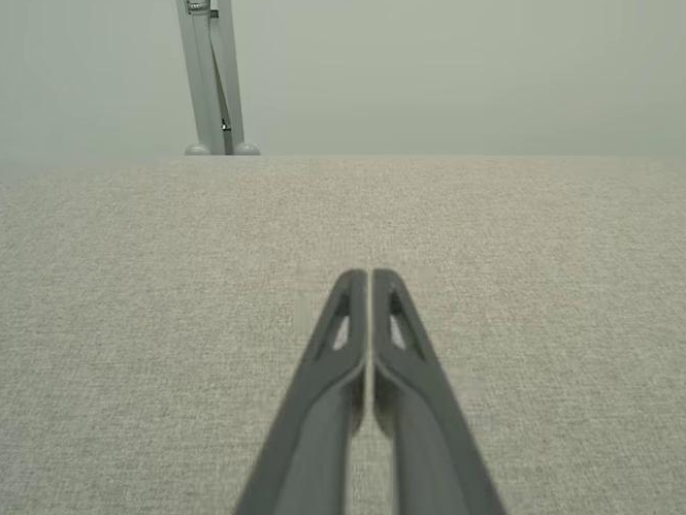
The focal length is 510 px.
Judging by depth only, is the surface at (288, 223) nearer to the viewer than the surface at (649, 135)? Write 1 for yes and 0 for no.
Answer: 1
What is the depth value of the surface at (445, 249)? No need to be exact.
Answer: Around 11 inches.
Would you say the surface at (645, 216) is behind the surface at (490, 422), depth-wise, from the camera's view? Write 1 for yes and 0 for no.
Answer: 1
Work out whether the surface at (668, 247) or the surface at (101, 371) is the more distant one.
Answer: My answer is the surface at (668, 247).
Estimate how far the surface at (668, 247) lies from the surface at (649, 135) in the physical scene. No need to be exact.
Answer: They're about 22 inches apart.
